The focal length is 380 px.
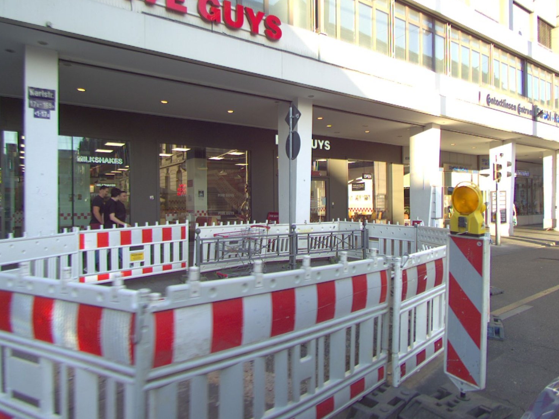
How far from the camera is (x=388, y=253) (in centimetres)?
919

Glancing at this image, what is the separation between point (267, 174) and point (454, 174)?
12.2 meters

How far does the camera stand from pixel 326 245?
32.7 ft

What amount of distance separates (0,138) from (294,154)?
7.26 m

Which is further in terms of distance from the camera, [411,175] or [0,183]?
[411,175]

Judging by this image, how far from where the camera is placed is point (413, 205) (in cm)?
1389

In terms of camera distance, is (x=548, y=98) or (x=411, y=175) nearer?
(x=411, y=175)

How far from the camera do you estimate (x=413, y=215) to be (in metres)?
13.9

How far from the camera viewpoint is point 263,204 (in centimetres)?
1338

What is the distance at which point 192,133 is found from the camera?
1175 cm

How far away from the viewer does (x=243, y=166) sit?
48.6 feet

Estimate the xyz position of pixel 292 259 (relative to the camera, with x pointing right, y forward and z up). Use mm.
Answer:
(261, 8037, -1023)

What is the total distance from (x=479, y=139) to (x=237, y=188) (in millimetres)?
13297

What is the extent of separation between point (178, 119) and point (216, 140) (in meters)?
1.41

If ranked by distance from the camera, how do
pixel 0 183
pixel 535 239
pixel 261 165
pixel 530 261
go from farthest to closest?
pixel 535 239 → pixel 261 165 → pixel 530 261 → pixel 0 183

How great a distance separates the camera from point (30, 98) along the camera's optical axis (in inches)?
240

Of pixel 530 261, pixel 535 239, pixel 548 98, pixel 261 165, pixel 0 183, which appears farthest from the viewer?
pixel 548 98

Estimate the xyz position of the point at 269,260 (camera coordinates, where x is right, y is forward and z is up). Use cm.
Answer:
(-25, 922, -120)

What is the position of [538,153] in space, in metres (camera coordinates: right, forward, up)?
(15.39, 23.33, 3.23)

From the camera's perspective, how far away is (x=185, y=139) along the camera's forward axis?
11.6 meters

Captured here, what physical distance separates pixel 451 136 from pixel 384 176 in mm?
5885

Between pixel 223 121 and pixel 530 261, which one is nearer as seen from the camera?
pixel 530 261

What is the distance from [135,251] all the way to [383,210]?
40.8ft
